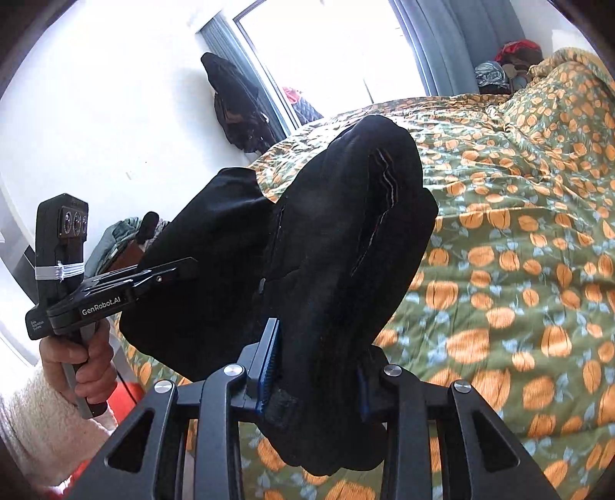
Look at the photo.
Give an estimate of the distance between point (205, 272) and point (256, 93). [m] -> 2.763 m.
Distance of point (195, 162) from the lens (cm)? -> 209.5 cm.
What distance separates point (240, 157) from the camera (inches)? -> 100.2 in.
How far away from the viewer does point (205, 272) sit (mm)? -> 201 mm.
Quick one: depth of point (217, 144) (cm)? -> 226.3 cm.
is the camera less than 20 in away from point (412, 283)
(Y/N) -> Y.
